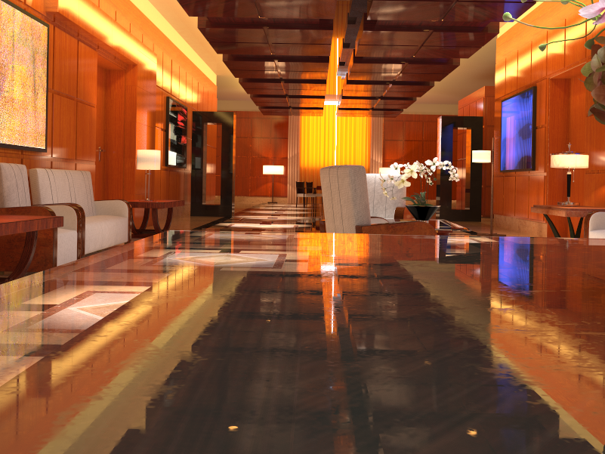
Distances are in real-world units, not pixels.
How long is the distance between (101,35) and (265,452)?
31.6 ft

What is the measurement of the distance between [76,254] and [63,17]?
3181mm

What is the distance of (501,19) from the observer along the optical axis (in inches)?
376

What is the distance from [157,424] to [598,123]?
9.61 metres

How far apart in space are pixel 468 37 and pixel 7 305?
11152 millimetres

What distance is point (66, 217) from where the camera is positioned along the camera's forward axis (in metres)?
6.29

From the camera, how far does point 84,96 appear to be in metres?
8.91

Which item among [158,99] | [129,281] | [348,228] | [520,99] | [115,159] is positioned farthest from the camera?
[158,99]

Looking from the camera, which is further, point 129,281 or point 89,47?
point 89,47

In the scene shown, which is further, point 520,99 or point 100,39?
point 520,99

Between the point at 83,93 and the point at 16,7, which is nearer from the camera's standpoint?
the point at 16,7

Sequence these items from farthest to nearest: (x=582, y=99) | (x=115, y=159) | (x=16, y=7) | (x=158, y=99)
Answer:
(x=158, y=99), (x=115, y=159), (x=582, y=99), (x=16, y=7)

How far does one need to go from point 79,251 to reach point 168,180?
7933 millimetres

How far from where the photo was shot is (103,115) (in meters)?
10.9

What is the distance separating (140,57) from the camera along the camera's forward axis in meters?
11.1

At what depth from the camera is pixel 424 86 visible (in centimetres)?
1631

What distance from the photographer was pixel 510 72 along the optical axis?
509 inches

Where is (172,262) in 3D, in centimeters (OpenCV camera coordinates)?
(-15, 4, 76)

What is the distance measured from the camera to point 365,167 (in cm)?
2721

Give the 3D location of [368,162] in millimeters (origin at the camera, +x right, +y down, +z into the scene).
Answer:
(2692, -2631, 27257)

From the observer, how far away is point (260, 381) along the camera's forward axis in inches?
12.4

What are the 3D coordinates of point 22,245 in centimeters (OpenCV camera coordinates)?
(-236, 15, 569)

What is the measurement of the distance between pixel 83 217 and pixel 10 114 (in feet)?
4.11
